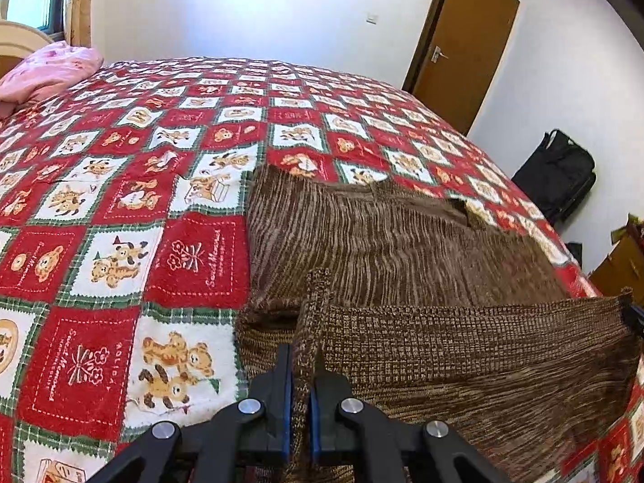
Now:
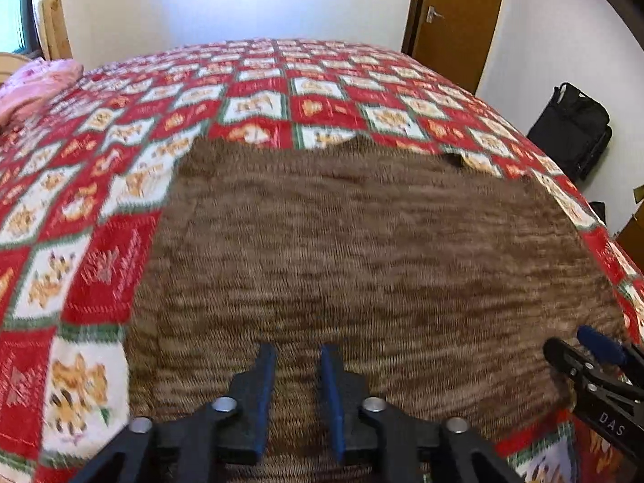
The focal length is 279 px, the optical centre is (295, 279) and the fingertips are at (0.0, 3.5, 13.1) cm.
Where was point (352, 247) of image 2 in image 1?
[390, 272]
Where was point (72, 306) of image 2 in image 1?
[157, 289]
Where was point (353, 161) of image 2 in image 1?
[391, 201]
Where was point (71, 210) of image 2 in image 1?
[131, 200]
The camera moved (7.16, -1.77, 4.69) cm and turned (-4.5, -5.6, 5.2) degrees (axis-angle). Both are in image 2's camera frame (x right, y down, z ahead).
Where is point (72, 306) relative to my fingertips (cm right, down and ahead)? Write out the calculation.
In image 1: (157, 289)
Lens distortion: too large to triangulate
Depth by eye ≈ 14.2 cm
Right of the camera ≈ -15.0 cm
Down from the camera ≈ 1.9 cm
From the fingertips = (right, down, depth) - fingertips = (-15.0, 1.9, 14.2) - (0.0, 3.5, 13.1) = (-15.0, -1.6, 1.1) cm
Between the fingers? no
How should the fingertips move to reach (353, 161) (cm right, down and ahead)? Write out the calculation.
In image 1: (391, 201)
Lens distortion: small
Corrected for the turn = (391, 201) rotated by (4.5, 5.6, -5.2) degrees = (417, 163)
Shift in x = 417 - 353 = 64 px
Pixels from centre = 417 - 295 = 122 px
Depth = (focal length · move right - pixels from centre · move ahead) / shift = (279 · 7.16 - 122 · 4.69) / 64 = (1997.64 - 572.18) / 64 = 1425.46 / 64 = 22.3 cm
Right of the camera ≈ 5.0 cm
Down from the camera ≈ -10.2 cm
From the fingertips = (right, down, depth) - fingertips = (5.0, -10.2, 22.3) - (0.0, 3.5, 13.1) = (5.0, -13.7, 9.2) cm
Between the fingers? no
